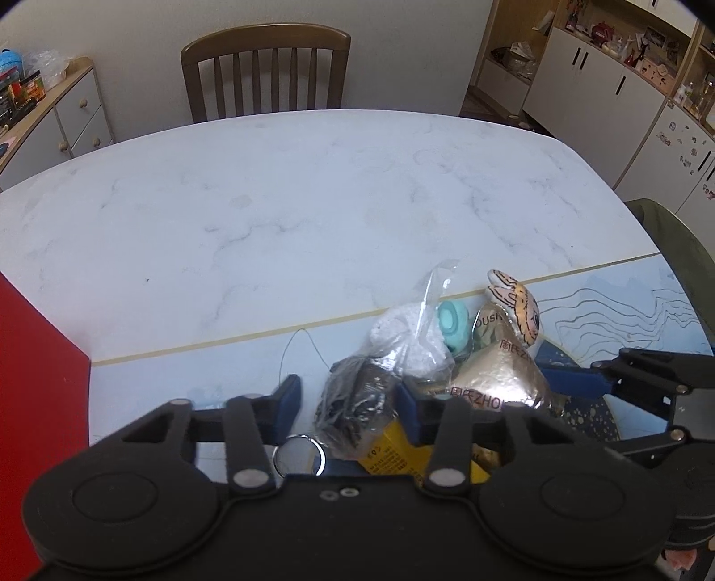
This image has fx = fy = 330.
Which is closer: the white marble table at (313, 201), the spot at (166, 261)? the spot at (166, 261)
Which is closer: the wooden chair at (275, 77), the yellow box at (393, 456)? the yellow box
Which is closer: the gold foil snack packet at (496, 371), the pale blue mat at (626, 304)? the gold foil snack packet
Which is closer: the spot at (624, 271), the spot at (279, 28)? the spot at (624, 271)
